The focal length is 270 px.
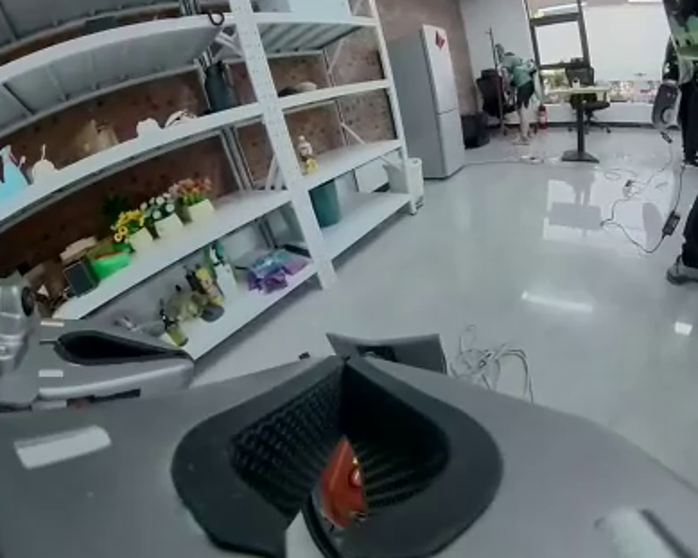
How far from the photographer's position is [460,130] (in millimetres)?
2471

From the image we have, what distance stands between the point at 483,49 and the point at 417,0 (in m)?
1.820

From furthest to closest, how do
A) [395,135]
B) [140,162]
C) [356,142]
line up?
[395,135] > [356,142] > [140,162]

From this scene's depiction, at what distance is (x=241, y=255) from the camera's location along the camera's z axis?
171.5cm

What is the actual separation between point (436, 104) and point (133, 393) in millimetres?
2699

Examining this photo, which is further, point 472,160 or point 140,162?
point 472,160

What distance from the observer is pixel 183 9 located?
93.7 cm

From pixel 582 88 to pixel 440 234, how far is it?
7.021 feet

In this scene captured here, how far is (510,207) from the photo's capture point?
5.670 feet

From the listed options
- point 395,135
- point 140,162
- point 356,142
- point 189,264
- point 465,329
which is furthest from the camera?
point 395,135

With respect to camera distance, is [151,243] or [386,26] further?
[386,26]

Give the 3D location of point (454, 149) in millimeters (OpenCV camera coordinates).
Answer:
(1099, -1302, 2470)

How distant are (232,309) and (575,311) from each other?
1.484 meters

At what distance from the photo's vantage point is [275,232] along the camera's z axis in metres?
1.819

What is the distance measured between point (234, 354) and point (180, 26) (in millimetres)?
1401

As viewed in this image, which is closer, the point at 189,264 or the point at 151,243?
the point at 151,243

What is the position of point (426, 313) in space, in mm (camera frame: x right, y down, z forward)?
(335, 153, 1168)

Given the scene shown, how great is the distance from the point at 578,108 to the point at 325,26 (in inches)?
102.73

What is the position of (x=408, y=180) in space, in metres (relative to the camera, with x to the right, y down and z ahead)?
(0.437, -0.716, 1.868)

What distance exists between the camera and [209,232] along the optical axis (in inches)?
39.45

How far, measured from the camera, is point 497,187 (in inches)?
81.33

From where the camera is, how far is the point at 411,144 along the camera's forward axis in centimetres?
248.3

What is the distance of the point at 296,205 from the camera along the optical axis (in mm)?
1236
